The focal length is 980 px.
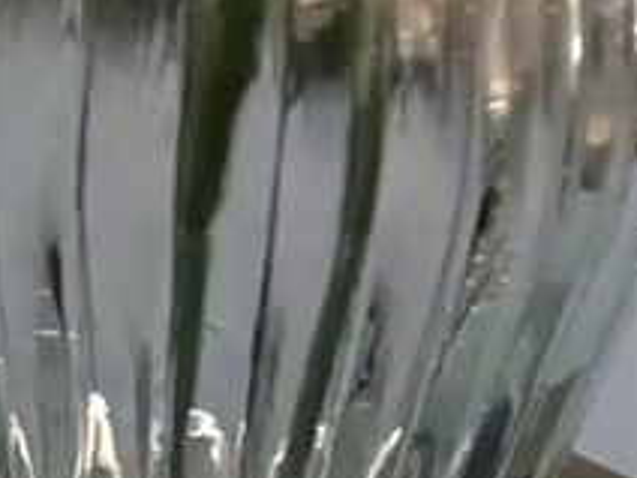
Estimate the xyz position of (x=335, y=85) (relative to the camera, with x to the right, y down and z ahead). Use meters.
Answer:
(0.001, -0.009, 0.058)

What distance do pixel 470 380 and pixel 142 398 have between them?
2.3cm

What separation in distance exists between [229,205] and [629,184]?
2.7 cm

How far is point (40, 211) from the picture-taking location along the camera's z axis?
0.059 meters

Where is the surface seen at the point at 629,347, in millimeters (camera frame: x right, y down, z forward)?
(54, 20, 186)

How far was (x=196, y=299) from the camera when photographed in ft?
0.201

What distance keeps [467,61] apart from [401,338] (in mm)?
18

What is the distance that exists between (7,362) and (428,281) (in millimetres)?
28

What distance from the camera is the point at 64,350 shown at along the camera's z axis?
0.063 meters

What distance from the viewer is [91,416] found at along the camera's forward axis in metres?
0.065

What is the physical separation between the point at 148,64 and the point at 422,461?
0.035 m

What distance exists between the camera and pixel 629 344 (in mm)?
187

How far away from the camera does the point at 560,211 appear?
0.066m

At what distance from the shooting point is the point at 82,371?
0.063 m

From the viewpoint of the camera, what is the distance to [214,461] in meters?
0.066

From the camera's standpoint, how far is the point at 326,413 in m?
0.067

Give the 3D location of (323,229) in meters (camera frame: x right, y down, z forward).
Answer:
(0.000, -0.001, 0.061)
